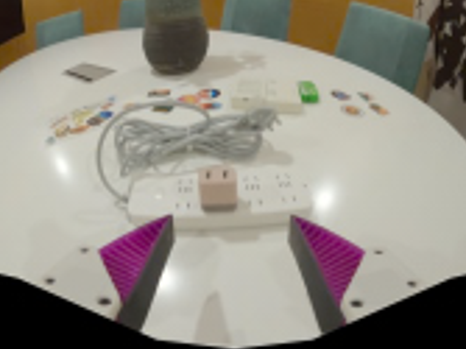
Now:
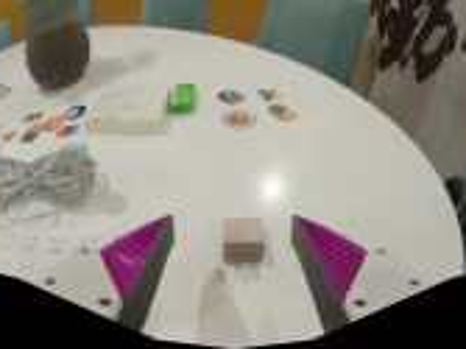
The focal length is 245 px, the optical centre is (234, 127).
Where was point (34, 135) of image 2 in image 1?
[170, 107]
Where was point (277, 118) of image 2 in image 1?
[376, 113]
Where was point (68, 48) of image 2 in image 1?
[195, 39]
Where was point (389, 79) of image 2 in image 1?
[441, 97]
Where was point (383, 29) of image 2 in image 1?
[438, 53]
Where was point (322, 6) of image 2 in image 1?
[391, 30]
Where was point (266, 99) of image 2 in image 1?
[365, 99]
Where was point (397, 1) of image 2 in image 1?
[449, 28]
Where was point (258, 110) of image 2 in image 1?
[362, 106]
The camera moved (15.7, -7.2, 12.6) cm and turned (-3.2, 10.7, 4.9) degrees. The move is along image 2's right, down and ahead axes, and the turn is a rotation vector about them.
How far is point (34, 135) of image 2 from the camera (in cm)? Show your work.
Same point in image 1: (170, 107)
Lens distortion: too large to triangulate
Estimated depth ≈ 36.4 cm
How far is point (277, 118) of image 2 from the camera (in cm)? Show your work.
Same point in image 1: (376, 113)
Lens distortion: too large to triangulate
Estimated depth ≈ 43.2 cm
